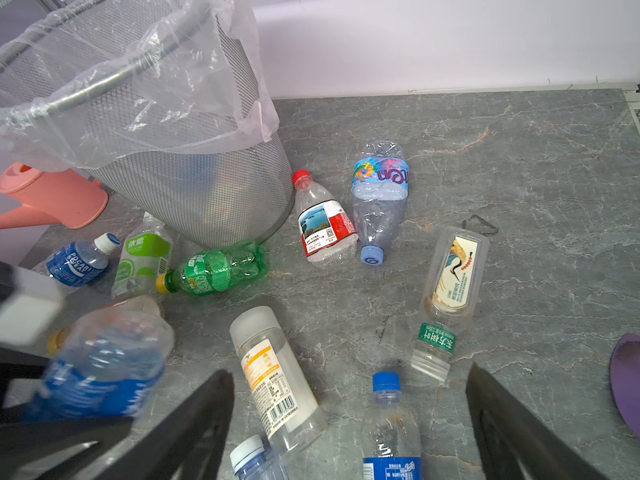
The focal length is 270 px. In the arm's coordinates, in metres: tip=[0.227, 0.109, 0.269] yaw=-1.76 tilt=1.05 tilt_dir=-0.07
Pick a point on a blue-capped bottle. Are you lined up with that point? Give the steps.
Blue-capped bottle: at (390, 420)
Where the gripper would land if lowered vertically: (390, 410)
Gap right in the picture ~ 0.000 m
Gap up in the picture ~ -0.008 m
Picture right, in the arm's axes = (cos(yaw), sin(yaw)) = (cos(-1.76), sin(-1.76)) = (-0.188, -0.982)
Picture up, in the arm's axes = (-sin(yaw), cos(yaw)) = (0.982, -0.188)
Move = gap right * picture right + gap up * picture up = 0.000 * (-0.188, -0.982) + (-0.008) * (0.982, -0.188) = (-0.008, 0.002) m
Goal = tip + move = (0.227, 0.109) + (-0.008, 0.002) = (0.219, 0.111) m
Distance to move = sqrt((-0.008)**2 + 0.002**2) = 0.008 m
Lined up (within 0.02 m)? 0.008 < 0.02, so yes
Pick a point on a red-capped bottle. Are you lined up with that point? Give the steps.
Red-capped bottle: at (325, 224)
Where the gripper would land if lowered vertically: (390, 410)
Gap right in the picture ~ -0.078 m
Gap up in the picture ~ 0.221 m
Picture right, in the arm's axes = (cos(yaw), sin(yaw)) = (cos(-1.76), sin(-1.76)) = (-0.188, -0.982)
Picture up, in the arm's axes = (-sin(yaw), cos(yaw)) = (0.982, -0.188)
Move = gap right * picture right + gap up * picture up = -0.078 * (-0.188, -0.982) + 0.221 * (0.982, -0.188) = (0.232, 0.035) m
Goal = tip + move = (0.227, 0.109) + (0.232, 0.035) = (0.459, 0.144) m
Distance to move = sqrt(0.232**2 + 0.035**2) = 0.235 m
Lined up (within 0.02 m)? 0.235 >= 0.02, so no
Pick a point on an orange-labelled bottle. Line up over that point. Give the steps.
Orange-labelled bottle: at (277, 382)
Where the gripper would land if lowered vertically: (390, 410)
Gap right in the picture ~ -0.118 m
Gap up in the picture ~ 0.023 m
Picture right, in the arm's axes = (cos(yaw), sin(yaw)) = (cos(-1.76), sin(-1.76)) = (-0.188, -0.982)
Picture up, in the arm's axes = (-sin(yaw), cos(yaw)) = (0.982, -0.188)
Move = gap right * picture right + gap up * picture up = -0.118 * (-0.188, -0.982) + 0.023 * (0.982, -0.188) = (0.045, 0.112) m
Goal = tip + move = (0.227, 0.109) + (0.045, 0.112) = (0.272, 0.221) m
Distance to move = sqrt(0.045**2 + 0.112**2) = 0.121 m
Lined up before the move (within 0.02 m)? 0.121 >= 0.02, so no
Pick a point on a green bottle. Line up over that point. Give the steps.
Green bottle: at (215, 270)
Where the gripper would land if lowered vertically: (390, 410)
Gap right in the picture ~ -0.231 m
Gap up in the picture ~ 0.154 m
Picture right, in the arm's axes = (cos(yaw), sin(yaw)) = (cos(-1.76), sin(-1.76)) = (-0.188, -0.982)
Picture up, in the arm's axes = (-sin(yaw), cos(yaw)) = (0.982, -0.188)
Move = gap right * picture right + gap up * picture up = -0.231 * (-0.188, -0.982) + 0.154 * (0.982, -0.188) = (0.195, 0.198) m
Goal = tip + move = (0.227, 0.109) + (0.195, 0.198) = (0.422, 0.307) m
Distance to move = sqrt(0.195**2 + 0.198**2) = 0.278 m
Lined up before the move (within 0.02 m)? 0.278 >= 0.02, so no
